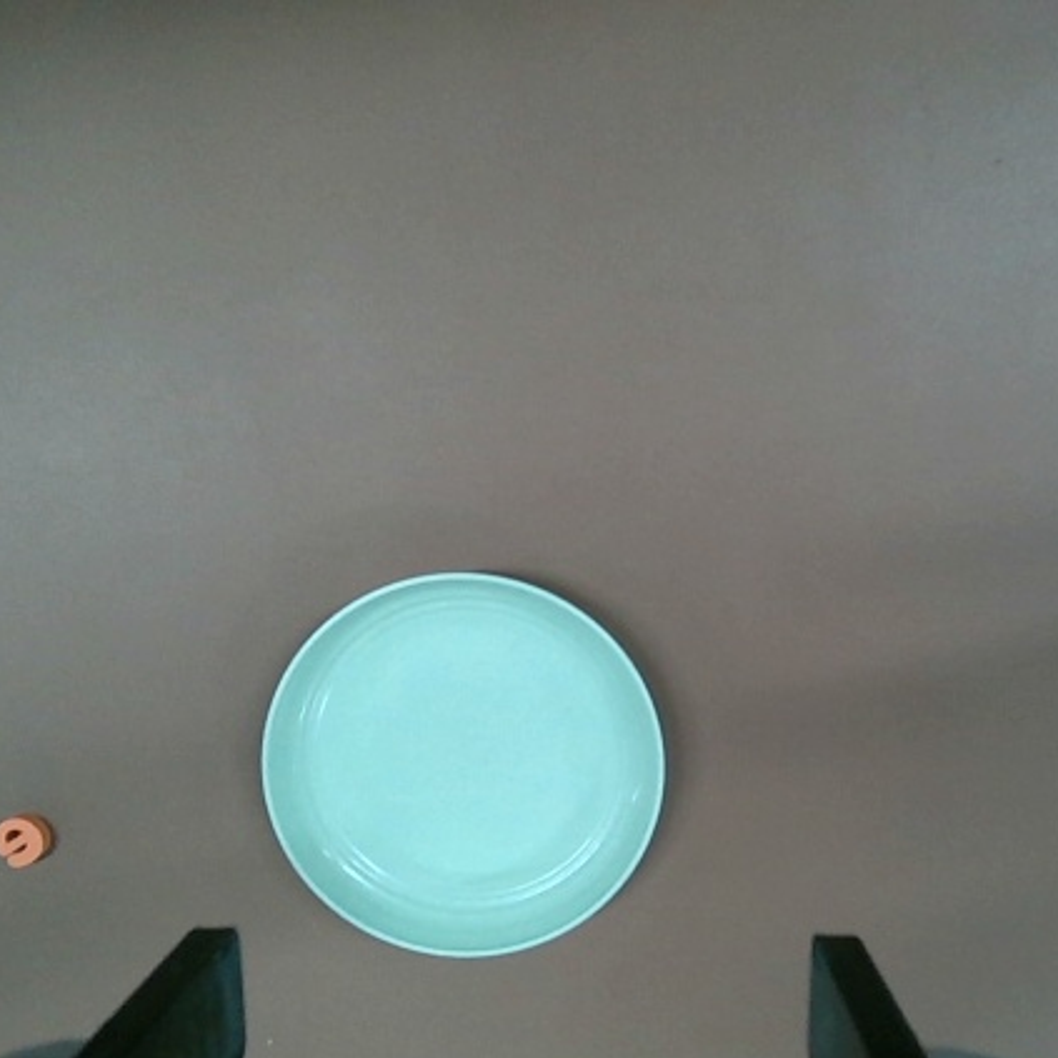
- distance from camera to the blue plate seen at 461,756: 19.5 in
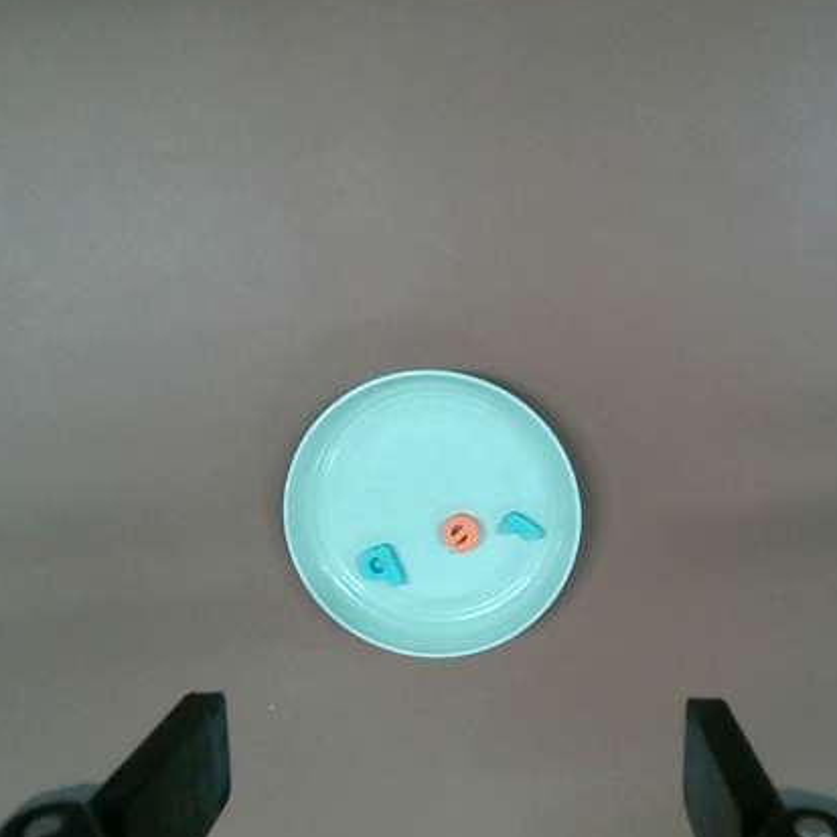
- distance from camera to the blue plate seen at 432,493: 21.1 in
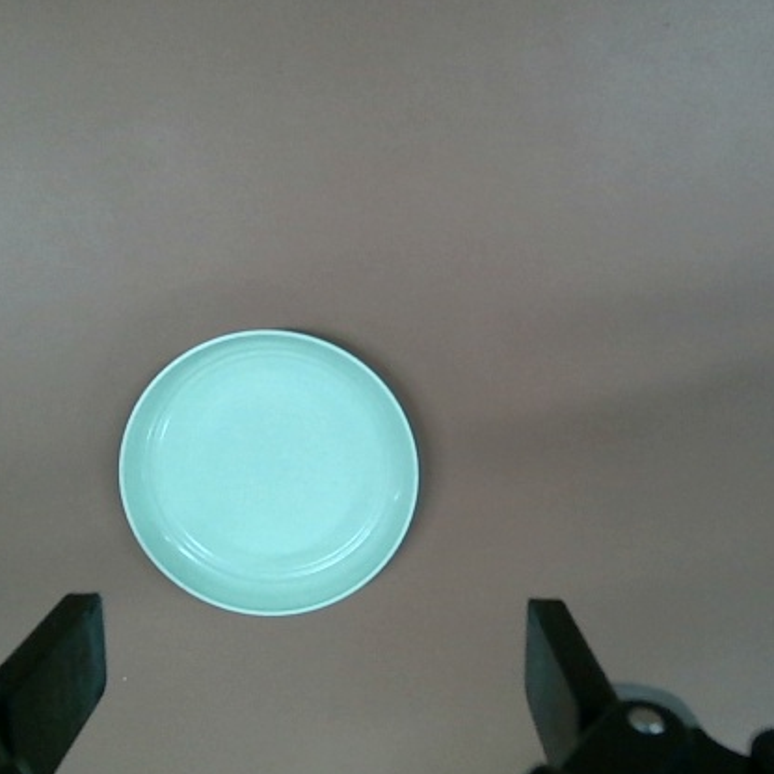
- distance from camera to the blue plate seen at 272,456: 19.5 in
